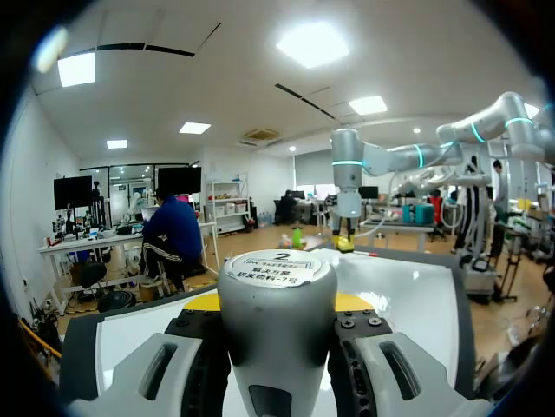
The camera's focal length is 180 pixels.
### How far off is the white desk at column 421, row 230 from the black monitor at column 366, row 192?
About 144.2 inches

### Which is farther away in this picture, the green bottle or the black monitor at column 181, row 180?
The green bottle

